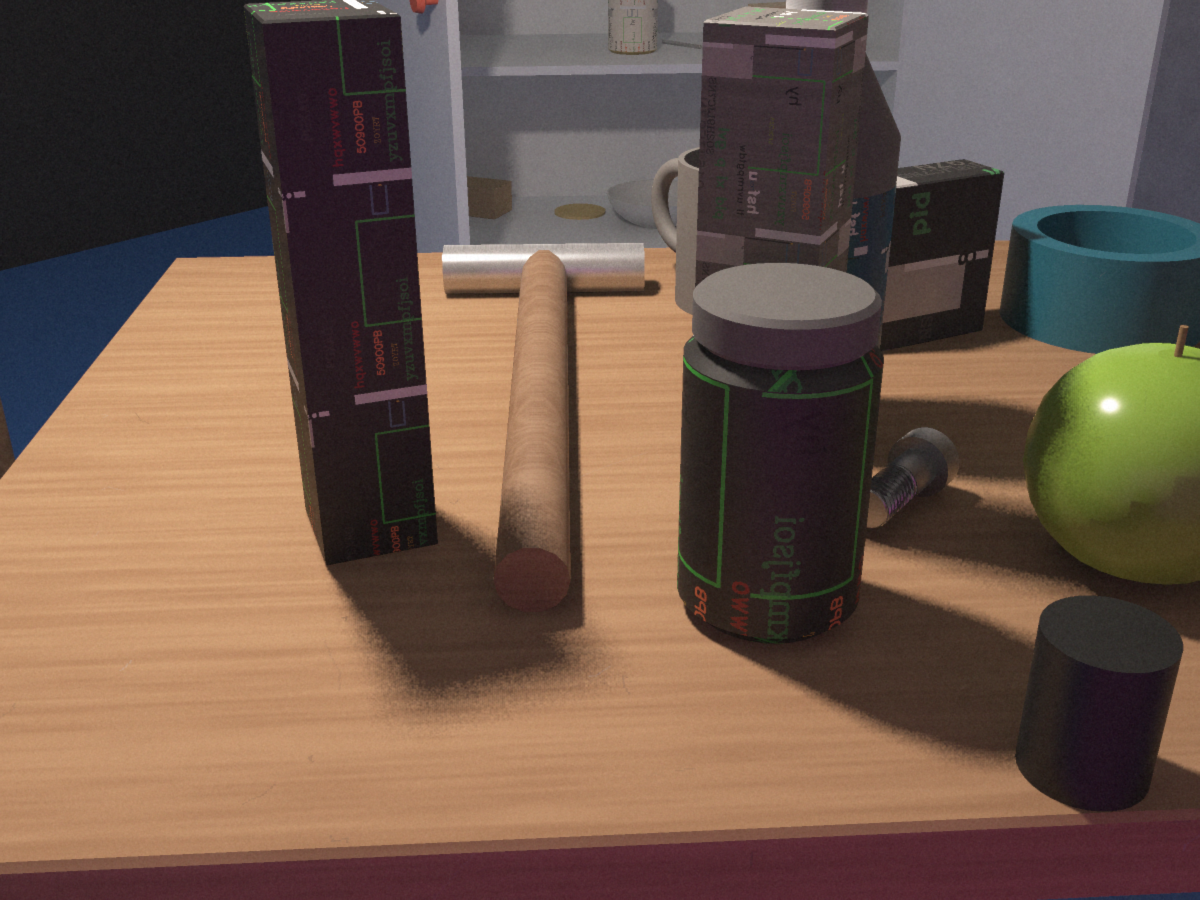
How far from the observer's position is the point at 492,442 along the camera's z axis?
0.529 metres

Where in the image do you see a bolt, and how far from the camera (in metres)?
(912, 473), 0.462 metres

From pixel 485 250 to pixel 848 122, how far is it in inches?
11.89

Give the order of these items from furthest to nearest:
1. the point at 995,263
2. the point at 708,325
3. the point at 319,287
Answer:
the point at 995,263
the point at 319,287
the point at 708,325

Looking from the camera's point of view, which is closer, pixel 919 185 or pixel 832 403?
pixel 832 403

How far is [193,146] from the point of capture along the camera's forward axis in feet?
9.750

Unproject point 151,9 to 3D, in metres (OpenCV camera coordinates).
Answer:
(-1.000, -0.982, 2.797)

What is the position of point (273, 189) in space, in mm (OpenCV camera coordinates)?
(-104, -83, 401)

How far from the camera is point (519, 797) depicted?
335 mm

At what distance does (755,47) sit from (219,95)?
284.5 cm

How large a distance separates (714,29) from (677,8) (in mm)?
1749

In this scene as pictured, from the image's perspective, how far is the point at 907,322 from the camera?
61.8 centimetres

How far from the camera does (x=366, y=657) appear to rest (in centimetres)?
39.2

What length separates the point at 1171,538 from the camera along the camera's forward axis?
1.282 feet

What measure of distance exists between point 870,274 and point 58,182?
266.1cm

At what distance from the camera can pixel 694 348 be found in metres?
0.375

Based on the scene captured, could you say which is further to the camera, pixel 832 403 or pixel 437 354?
pixel 437 354

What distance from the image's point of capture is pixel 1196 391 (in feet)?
1.282

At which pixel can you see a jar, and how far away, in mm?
(777, 449), 361 mm
